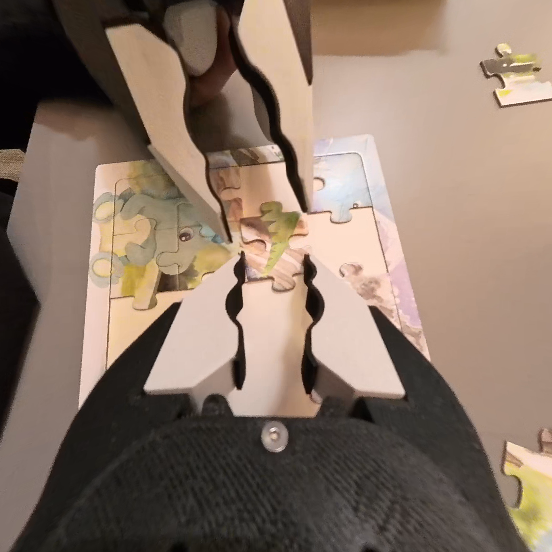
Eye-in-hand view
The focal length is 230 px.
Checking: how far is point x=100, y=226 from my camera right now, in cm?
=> Approximately 16.9 cm.
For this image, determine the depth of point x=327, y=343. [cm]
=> Approximately 7.6 cm.
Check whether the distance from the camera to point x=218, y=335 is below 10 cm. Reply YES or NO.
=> YES.
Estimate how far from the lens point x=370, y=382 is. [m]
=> Approximately 0.065 m.
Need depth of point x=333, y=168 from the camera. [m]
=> Approximately 0.176 m.
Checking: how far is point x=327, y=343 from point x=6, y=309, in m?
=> Approximately 0.201 m.
